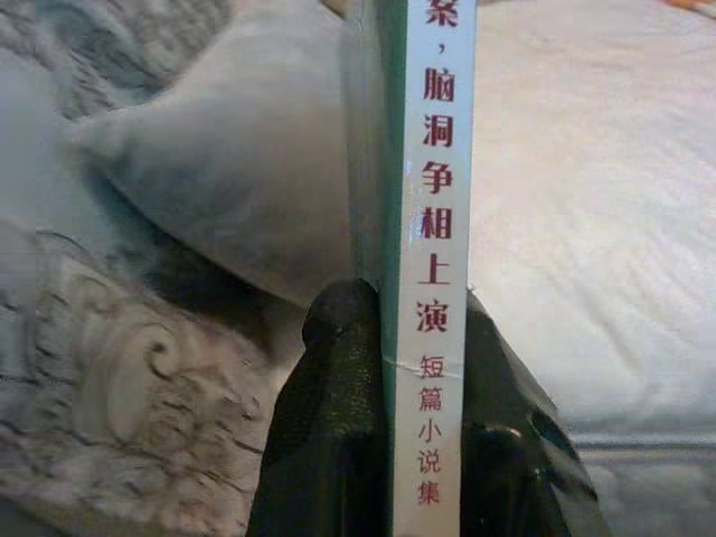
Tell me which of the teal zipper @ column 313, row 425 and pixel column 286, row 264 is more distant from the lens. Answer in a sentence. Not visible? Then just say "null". null
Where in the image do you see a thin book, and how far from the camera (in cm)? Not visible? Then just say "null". column 430, row 168, 6 centimetres
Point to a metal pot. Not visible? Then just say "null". null
